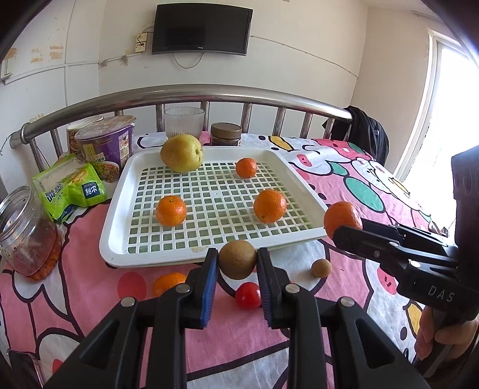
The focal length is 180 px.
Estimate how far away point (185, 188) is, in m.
0.29
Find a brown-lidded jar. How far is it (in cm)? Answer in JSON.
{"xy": [225, 134], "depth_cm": 37.2}
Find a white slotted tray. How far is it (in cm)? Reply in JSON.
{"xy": [192, 256], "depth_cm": 17.4}
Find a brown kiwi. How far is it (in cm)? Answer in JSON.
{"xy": [237, 259], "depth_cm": 10.7}
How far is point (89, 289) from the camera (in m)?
0.15
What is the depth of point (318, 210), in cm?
26.9
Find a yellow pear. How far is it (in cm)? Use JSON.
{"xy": [181, 153], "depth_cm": 28.2}
